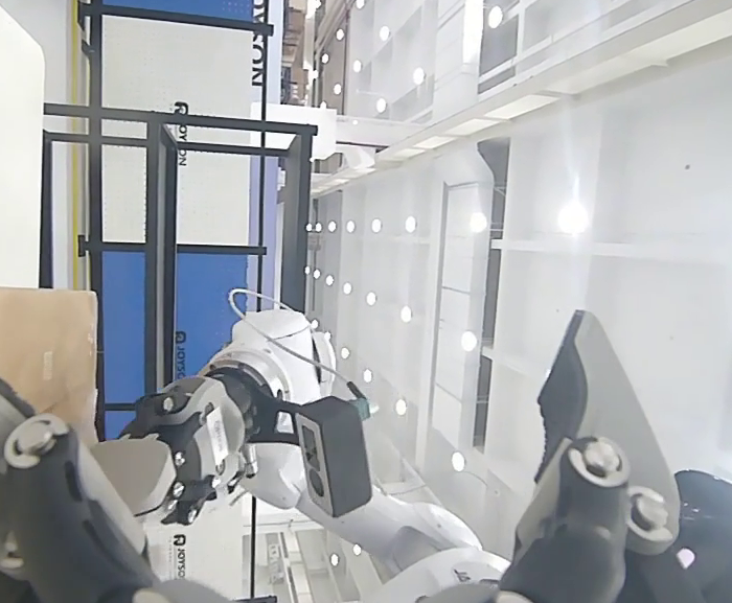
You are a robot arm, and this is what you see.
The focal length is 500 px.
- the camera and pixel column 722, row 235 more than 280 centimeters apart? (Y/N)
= Y
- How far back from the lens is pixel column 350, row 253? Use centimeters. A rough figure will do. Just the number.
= 780
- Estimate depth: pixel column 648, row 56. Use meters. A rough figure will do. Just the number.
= 4.46
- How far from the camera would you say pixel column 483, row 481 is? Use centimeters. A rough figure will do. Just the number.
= 587
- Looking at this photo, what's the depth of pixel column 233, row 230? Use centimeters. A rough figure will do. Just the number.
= 318
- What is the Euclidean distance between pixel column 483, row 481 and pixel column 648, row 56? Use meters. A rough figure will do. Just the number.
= 4.60
